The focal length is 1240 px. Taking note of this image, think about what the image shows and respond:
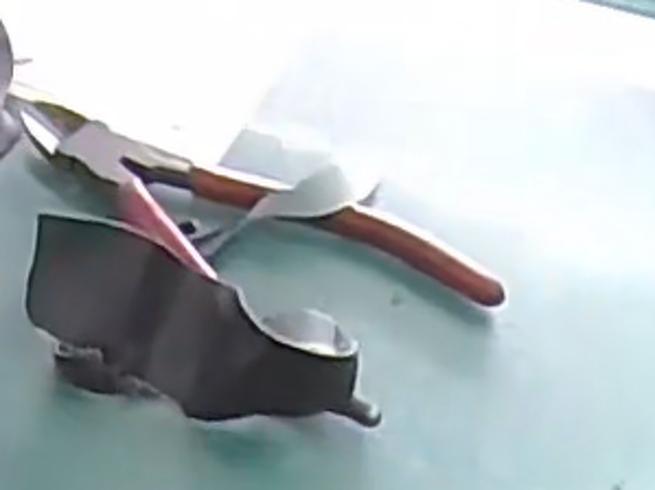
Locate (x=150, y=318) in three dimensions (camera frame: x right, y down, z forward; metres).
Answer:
(-0.049, 0.020, 0.341)

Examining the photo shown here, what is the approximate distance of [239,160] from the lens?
0.410 metres

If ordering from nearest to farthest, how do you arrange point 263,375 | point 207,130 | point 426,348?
point 263,375
point 426,348
point 207,130

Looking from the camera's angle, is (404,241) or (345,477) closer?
(345,477)

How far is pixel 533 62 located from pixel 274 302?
158 mm

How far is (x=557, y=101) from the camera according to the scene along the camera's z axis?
452mm

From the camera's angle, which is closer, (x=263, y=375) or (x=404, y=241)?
(x=263, y=375)

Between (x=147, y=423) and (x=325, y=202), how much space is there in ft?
0.299

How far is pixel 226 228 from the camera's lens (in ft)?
1.258

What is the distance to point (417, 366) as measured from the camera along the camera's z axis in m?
0.363

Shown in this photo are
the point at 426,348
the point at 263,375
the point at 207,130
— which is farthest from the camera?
the point at 207,130

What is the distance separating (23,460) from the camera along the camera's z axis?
12.80 inches

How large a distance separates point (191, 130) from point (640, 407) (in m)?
0.168

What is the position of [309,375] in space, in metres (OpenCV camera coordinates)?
(-0.005, 0.035, 0.334)

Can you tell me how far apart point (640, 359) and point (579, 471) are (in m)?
0.048

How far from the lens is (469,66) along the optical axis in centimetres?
46.3

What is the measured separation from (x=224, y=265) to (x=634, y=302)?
0.127 metres

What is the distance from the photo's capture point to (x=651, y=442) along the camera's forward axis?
14.04 inches

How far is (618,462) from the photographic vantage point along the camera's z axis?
13.76 inches

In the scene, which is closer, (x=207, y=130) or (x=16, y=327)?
(x=16, y=327)

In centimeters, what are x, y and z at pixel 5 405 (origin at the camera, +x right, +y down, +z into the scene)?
(-8.8, 4.4, 33.4)

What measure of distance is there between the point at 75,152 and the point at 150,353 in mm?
85

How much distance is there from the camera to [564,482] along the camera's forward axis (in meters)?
0.343
